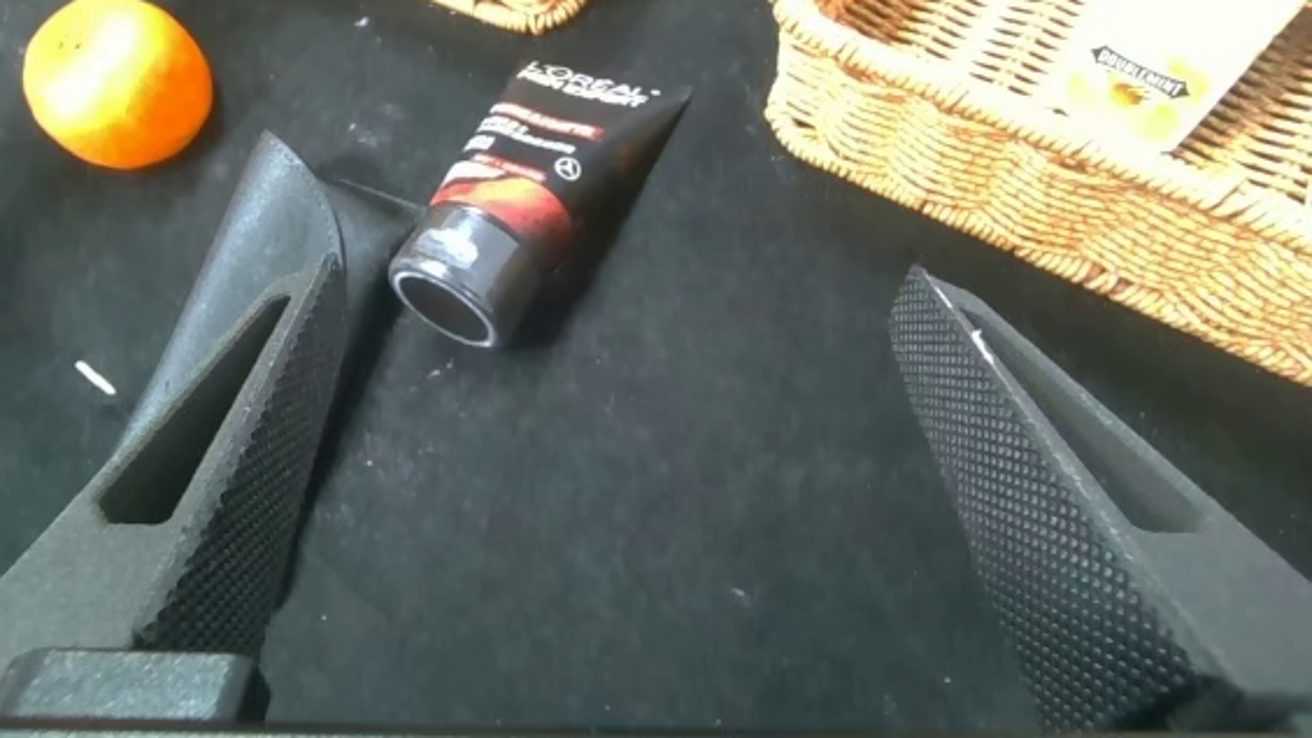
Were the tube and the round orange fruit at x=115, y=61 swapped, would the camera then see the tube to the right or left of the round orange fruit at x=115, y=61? left
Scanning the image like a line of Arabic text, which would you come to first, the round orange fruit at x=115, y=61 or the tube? the tube
